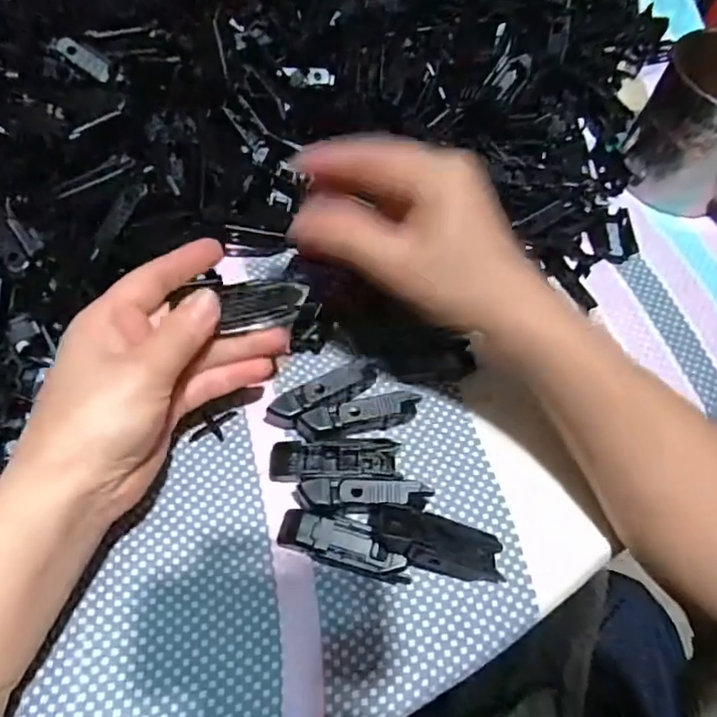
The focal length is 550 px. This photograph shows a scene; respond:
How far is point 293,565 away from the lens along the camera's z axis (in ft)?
0.891

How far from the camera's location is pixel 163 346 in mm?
227

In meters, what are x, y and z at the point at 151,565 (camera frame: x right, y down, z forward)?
(-0.101, 0.100, 0.268)

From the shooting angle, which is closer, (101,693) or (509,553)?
(101,693)

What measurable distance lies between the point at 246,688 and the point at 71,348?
0.166 meters

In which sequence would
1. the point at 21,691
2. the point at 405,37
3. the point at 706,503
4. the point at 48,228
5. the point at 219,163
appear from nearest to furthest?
the point at 21,691
the point at 706,503
the point at 48,228
the point at 219,163
the point at 405,37

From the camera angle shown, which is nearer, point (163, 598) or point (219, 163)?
point (163, 598)

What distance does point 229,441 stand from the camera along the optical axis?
11.87 inches

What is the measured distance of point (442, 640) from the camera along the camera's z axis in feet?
0.845

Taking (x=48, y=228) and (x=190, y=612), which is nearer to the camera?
(x=190, y=612)

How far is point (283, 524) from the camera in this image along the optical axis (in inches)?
10.97

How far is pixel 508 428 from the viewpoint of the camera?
1.031 feet

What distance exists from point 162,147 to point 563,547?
0.330 meters

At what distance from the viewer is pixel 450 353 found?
1.086 ft

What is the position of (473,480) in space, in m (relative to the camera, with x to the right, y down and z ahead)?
(0.062, 0.066, 0.298)

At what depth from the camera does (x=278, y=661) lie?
25.1cm

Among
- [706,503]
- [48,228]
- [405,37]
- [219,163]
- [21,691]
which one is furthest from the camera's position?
[405,37]

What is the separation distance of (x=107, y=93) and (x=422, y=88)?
20.9 cm

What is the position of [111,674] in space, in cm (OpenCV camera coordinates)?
(-10.9, 14.0, 24.4)

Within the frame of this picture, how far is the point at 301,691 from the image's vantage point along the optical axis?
245mm

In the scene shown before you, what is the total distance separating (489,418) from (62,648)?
0.787 ft

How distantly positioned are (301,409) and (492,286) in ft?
0.384

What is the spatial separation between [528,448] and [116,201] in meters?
0.278
